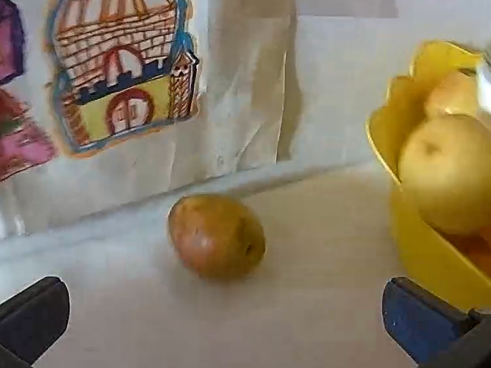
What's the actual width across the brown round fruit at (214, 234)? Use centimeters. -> around 5.7 centimeters
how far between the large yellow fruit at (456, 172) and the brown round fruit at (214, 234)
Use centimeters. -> around 14.1 centimeters
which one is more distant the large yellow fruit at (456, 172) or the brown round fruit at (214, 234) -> the brown round fruit
